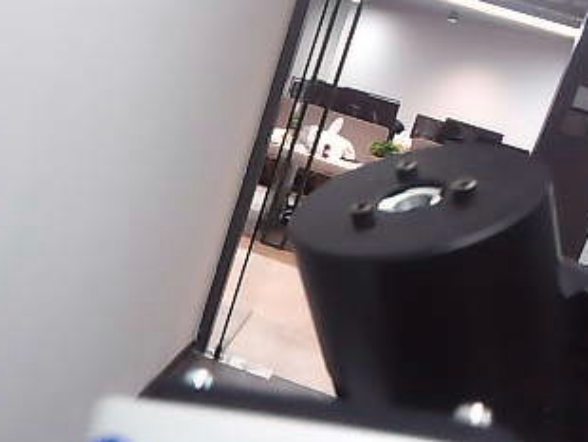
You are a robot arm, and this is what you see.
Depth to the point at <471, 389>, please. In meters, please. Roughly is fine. 0.20 m.
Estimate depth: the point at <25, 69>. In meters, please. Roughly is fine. 1.08 m.
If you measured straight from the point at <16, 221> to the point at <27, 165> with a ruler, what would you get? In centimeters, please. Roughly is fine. 8 cm.
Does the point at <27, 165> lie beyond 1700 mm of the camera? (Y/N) N.
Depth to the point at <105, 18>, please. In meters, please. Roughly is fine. 1.24 m.
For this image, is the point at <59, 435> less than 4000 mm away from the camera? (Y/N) Y.
